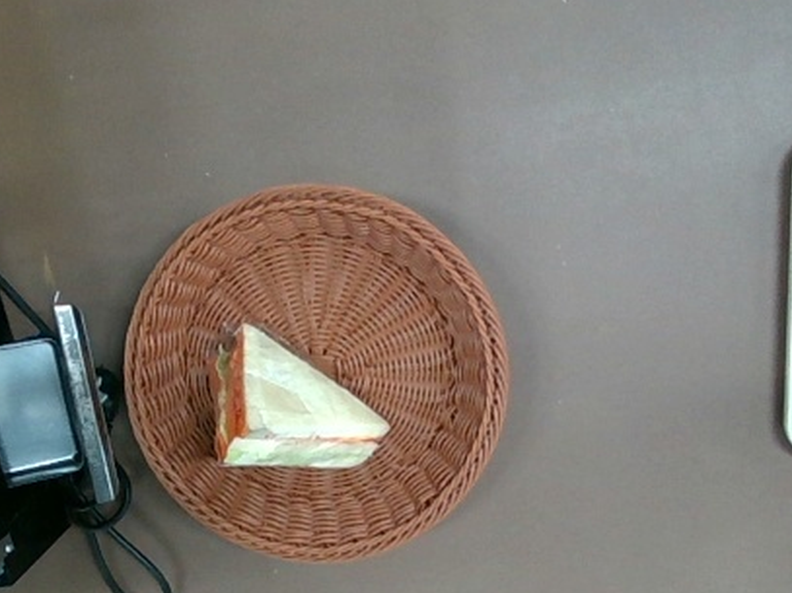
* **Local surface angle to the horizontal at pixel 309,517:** 50 degrees
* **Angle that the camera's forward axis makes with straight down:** 6 degrees
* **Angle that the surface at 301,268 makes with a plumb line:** 88 degrees
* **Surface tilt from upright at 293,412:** 24 degrees
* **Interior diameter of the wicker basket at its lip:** 274 millimetres
